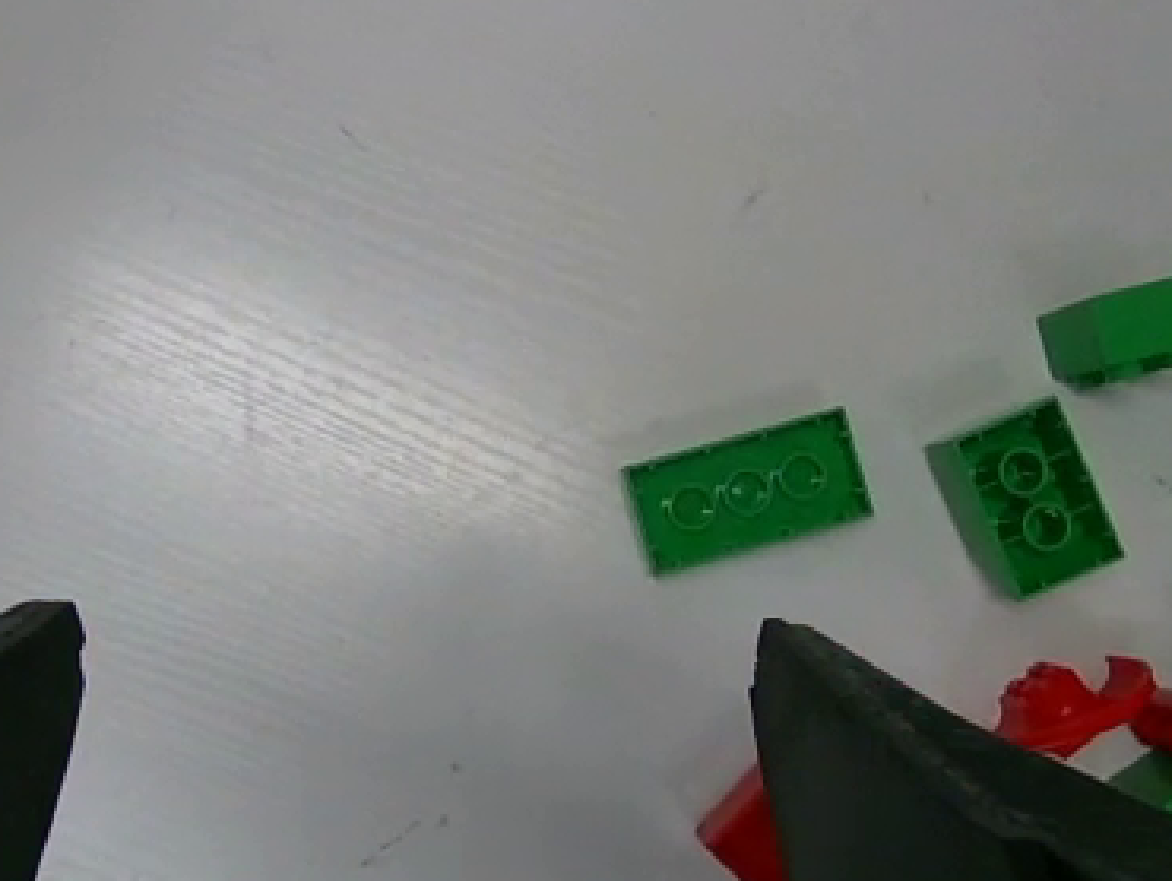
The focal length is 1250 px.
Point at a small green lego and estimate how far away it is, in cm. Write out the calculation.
Pixel: (1138, 331)
Edges: (1119, 289), (1141, 375)
Apparent span = sqrt((1141 - 1119)**2 + (375 - 289)**2) = 89 px
Physical span ~ 2.4 cm
Distance = focal length * physical span / apparent span = 1250 * 2.4 / 89 = 33.7 cm
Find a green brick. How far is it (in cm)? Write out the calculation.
Pixel: (1034, 521)
Edges: (990, 423), (1060, 582)
Apparent span = sqrt((1060 - 990)**2 + (582 - 423)**2) = 174 px
Physical span ~ 4.7 cm
Distance = focal length * physical span / apparent span = 1250 * 4.7 / 174 = 33.8 cm
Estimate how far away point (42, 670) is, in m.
0.14
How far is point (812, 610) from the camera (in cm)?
35.1
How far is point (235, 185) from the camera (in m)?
0.36
